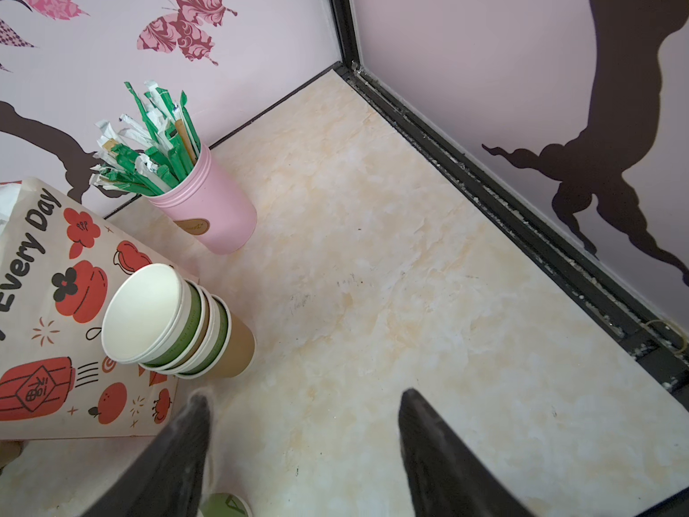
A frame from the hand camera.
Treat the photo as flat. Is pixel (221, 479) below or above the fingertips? below
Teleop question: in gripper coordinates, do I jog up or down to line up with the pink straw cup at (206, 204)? down
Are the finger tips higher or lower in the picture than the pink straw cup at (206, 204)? lower
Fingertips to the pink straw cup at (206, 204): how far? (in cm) 35.8
